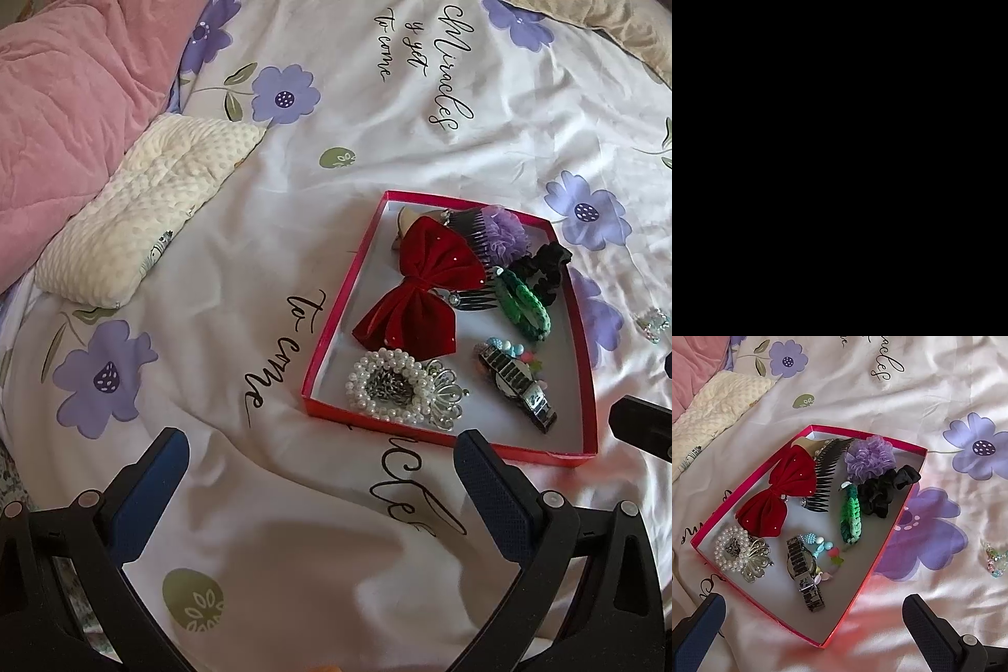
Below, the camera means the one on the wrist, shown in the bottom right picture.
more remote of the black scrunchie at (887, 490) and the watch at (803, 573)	the black scrunchie
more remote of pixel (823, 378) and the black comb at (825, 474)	pixel (823, 378)
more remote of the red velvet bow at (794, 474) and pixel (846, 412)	pixel (846, 412)
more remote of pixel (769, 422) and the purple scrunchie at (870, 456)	pixel (769, 422)
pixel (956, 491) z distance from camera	27.2 centimeters
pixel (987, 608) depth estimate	15.2 centimeters
